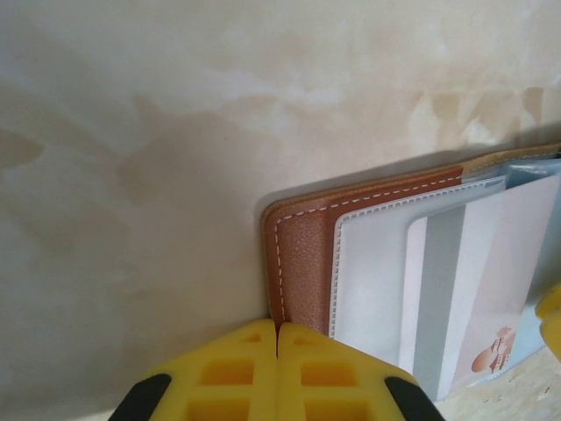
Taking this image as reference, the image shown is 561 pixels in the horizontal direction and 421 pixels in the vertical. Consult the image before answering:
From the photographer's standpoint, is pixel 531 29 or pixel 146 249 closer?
pixel 146 249

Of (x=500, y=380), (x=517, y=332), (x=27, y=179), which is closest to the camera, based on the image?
(x=27, y=179)

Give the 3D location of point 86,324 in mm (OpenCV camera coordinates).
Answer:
(-39, 23, 70)

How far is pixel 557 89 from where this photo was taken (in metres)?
0.106

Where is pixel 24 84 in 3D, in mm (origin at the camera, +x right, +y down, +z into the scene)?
(-37, -19, 51)

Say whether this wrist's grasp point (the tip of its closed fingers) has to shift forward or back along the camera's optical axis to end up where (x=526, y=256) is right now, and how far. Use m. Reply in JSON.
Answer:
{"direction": "forward", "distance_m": 0.025}

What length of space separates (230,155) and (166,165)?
0.012 m

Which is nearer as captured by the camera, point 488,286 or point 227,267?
point 227,267

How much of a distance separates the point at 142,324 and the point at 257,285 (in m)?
0.027

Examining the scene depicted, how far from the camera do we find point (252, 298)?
0.086 metres

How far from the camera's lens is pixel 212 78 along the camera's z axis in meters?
0.062

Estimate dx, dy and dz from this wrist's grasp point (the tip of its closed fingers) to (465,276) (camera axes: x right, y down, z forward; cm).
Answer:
(6.0, -1.4, 1.5)

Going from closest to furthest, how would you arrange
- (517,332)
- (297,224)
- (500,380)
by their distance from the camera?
(297,224) → (517,332) → (500,380)

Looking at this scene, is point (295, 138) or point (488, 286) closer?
point (295, 138)

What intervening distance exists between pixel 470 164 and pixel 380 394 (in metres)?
0.069

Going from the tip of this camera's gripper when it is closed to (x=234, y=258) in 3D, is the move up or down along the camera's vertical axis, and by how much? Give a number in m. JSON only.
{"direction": "up", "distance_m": 0.024}

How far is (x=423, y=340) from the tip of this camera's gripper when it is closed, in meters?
0.053

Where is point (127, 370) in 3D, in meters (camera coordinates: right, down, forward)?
(-0.034, 0.036, 0.079)

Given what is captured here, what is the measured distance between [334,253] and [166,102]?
5.1 centimetres

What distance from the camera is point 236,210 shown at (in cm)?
7.4

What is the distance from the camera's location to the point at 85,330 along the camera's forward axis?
0.232 ft

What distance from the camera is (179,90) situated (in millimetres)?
60

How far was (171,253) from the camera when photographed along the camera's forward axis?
2.83 inches

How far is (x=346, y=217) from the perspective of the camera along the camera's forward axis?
8.3 cm

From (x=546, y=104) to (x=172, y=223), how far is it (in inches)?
4.61

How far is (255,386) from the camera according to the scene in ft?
0.198
